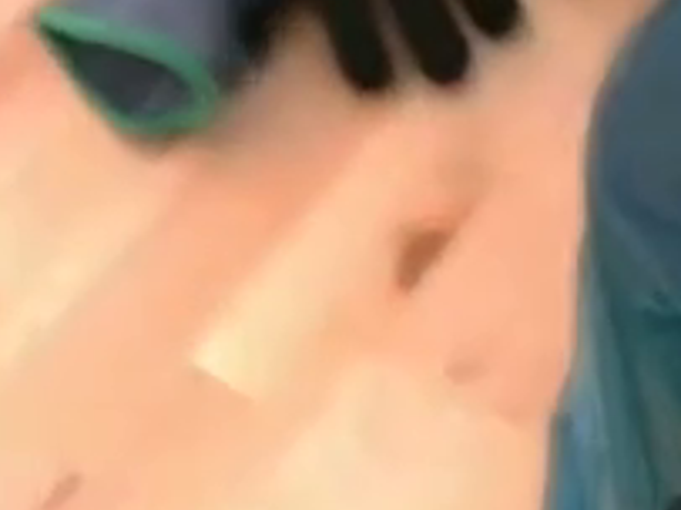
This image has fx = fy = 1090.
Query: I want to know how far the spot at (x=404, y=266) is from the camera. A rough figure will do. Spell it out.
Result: thirty-six centimetres
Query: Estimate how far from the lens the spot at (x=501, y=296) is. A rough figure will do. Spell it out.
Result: thirty-five centimetres
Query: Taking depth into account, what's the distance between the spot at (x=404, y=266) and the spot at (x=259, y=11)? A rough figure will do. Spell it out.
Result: ten centimetres
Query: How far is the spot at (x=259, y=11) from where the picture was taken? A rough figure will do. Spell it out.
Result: thirty-nine centimetres
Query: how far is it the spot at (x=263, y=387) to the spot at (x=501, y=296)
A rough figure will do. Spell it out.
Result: eight centimetres
